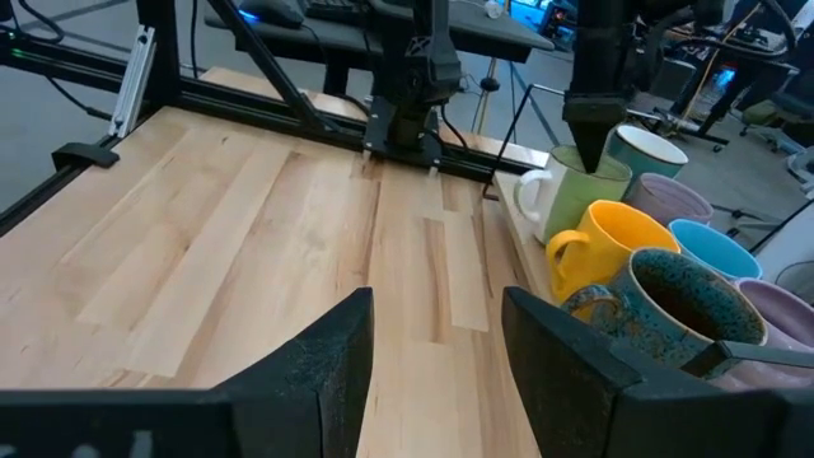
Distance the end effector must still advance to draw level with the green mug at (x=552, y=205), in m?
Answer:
Roughly 0.343 m ahead of the tips.
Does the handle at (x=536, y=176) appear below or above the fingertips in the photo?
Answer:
In the photo, the handle at (x=536, y=176) is above the fingertips.
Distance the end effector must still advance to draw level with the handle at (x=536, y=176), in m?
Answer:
Roughly 0.375 m ahead of the tips.
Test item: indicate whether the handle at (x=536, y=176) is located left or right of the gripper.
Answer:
Right.
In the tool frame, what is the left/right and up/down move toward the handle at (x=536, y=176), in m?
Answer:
Shift 0.142 m right and 0.053 m down.
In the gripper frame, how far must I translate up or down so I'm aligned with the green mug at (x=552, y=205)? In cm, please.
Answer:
It's 7.8 cm down.
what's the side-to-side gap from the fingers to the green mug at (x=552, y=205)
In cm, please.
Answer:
That's 15.4 cm right.
